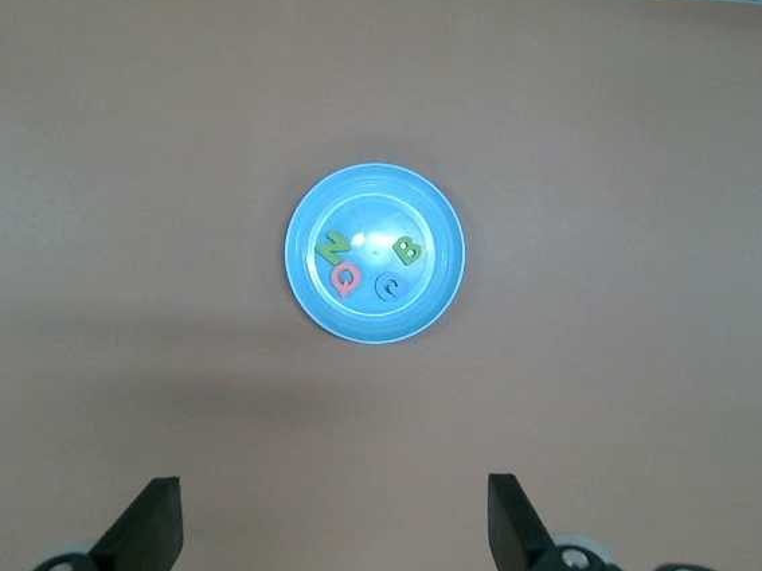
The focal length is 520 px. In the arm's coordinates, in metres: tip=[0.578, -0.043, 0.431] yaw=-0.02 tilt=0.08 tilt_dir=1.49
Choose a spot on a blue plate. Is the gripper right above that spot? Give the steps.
Blue plate: at (375, 238)
Spot straight below the gripper: (354, 337)
Error right in the image ≈ 0.026 m
Error up in the image ≈ 0.111 m
Image right, in the arm's axes = (cos(yaw), sin(yaw)) = (cos(-0.02), sin(-0.02)) = (1.000, -0.020)
Image up, in the arm's axes = (-sin(yaw), cos(yaw)) = (0.020, 1.000)
Move = error right · image right + error up · image up = 0.026 · (1.000, -0.020) + 0.111 · (0.020, 1.000) = (0.028, 0.110) m
Target = tip + move = (0.578, -0.043) + (0.028, 0.110) = (0.606, 0.067) m
Distance to move = √(0.028² + 0.110²) = 0.114 m
Lined up (within 0.02 m)? 0.114 ≥ 0.02, so no
